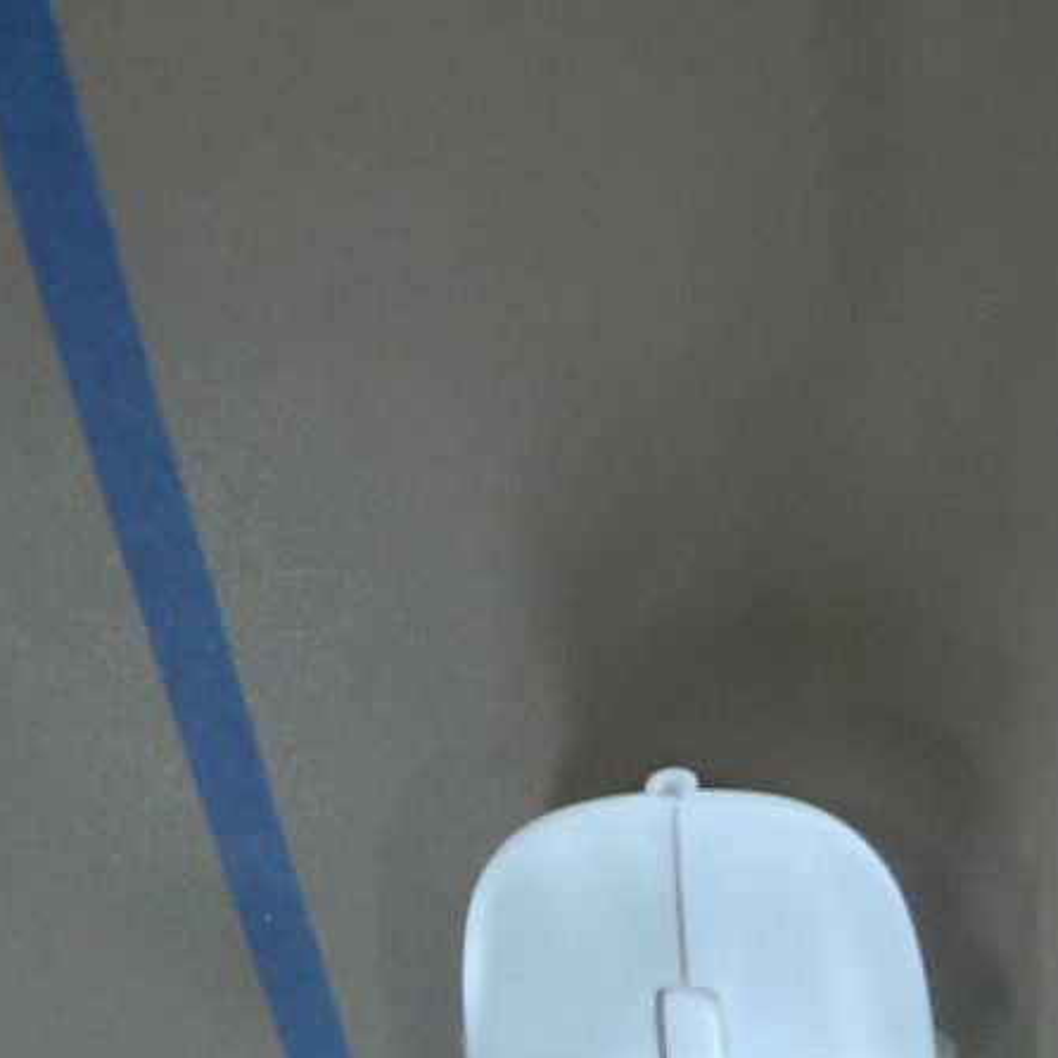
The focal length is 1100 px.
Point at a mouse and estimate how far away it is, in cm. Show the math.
Location: (693, 961)
Endpoints: (463, 953), (919, 953)
Span in pixels = 919 - 463 = 456 px
True span ~ 5.5 cm
Distance = focal length * true span / span in pixels = 1100 * 5.5 / 456 = 13.3 cm
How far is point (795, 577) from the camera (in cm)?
13.1
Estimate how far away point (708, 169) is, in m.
0.113
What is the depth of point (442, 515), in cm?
13.1
